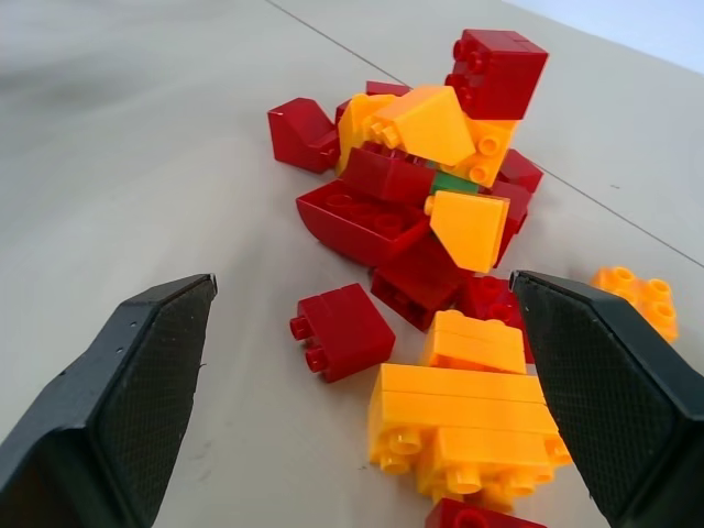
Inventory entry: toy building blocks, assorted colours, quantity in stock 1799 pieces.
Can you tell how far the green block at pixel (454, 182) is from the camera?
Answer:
about 0.181m
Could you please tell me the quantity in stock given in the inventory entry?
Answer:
1799 pieces
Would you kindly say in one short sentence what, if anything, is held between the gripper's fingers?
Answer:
The gripper is open and isn't holding anything between its fingers.
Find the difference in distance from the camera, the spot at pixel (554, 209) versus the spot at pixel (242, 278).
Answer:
about 0.053m
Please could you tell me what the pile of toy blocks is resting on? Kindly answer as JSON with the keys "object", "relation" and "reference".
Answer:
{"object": "pile of toy blocks", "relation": "on", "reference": "pale flat surface"}
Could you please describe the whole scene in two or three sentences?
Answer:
A pile of red and yellow-orange toy building blocks, with a bit of green showing among them, lies on a pale, smooth surface. A few blocks sit apart from the main pile. Two dark gripper fingers reach in from the lower left and lower right.
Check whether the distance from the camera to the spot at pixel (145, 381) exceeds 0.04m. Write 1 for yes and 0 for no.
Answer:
1
